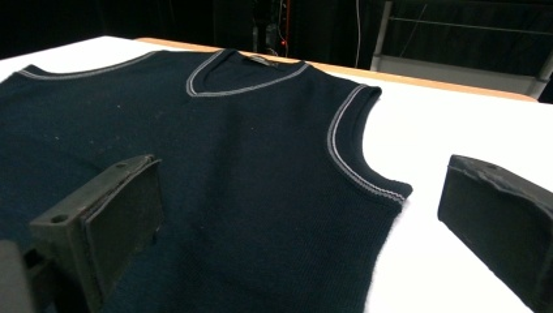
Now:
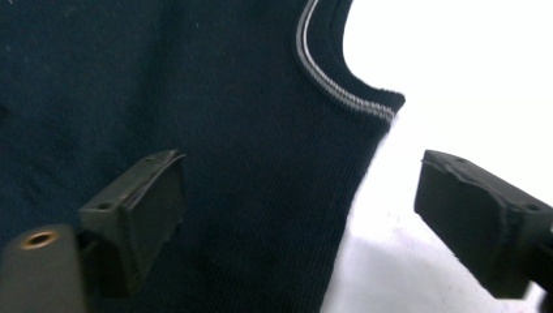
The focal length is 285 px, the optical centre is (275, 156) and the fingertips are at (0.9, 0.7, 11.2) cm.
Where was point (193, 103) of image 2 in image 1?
[250, 181]
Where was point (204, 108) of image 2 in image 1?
[260, 187]
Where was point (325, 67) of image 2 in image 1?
[350, 162]
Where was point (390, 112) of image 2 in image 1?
[401, 197]
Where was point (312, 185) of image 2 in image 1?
[343, 248]
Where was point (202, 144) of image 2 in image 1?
[261, 212]
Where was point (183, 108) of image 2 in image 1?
[244, 186]
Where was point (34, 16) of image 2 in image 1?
[134, 117]
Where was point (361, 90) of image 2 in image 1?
[379, 180]
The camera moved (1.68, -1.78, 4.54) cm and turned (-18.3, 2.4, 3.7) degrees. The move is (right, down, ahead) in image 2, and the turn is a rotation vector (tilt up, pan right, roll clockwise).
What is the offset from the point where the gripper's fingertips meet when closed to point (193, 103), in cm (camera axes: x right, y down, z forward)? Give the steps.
Same point in image 1: (250, 181)
Lens distortion: small
Corrected for the turn = (250, 181) rotated by (18.3, -2.4, -3.7) degrees = (236, 91)
Disparity in x = 236 - 193 = 43 px
Pixels from centre = 236 - 275 = -39 px
Depth = (focal length · move right - pixels from centre · move ahead) / disparity = (285 · 1.68 - (-39) · 4.54) / 43 = (478.8 - (-177.06)) / 43 = 655.86 / 43 = 15.3 cm
Right of the camera = (x - centre x) · depth / focal length = (193 - 275) · 15.3 / 285 = -4.4 cm
Down from the camera = (y - centre y) · depth / focal length = (103 - 156) · 15.3 / 285 = -2.8 cm
Offset = (right, down, depth) - fingertips = (-4.4, -2.8, 15.3) - (0.9, 0.7, 11.2) = (-5.3, -3.5, 4.1) cm
Between the fingers? no
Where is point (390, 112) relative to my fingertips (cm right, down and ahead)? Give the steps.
Same point in image 1: (401, 197)
Lens distortion: small
Corrected for the turn = (401, 197) rotated by (18.3, -2.4, -3.7) degrees = (387, 97)
Disparity in y = 97 - 112 = -15 px
Pixels from centre = 97 - 156 = -59 px
Depth = (focal length · move down - pixels from centre · move ahead) / disparity = (285 · (-1.78) - (-59) · 4.54) / (-15) = (-507.3 - (-267.86)) / (-15) = -239.44 / (-15) = 16.0 cm
Right of the camera = (x - centre x) · depth / focal length = (390 - 275) · 16.0 / 285 = 6.5 cm
Down from the camera = (y - centre y) · depth / focal length = (112 - 156) · 16.0 / 285 = -2.5 cm
Offset = (right, down, depth) - fingertips = (6.5, -2.5, 16.0) - (0.9, 0.7, 11.2) = (5.6, -3.2, 4.8) cm
Between the fingers? no
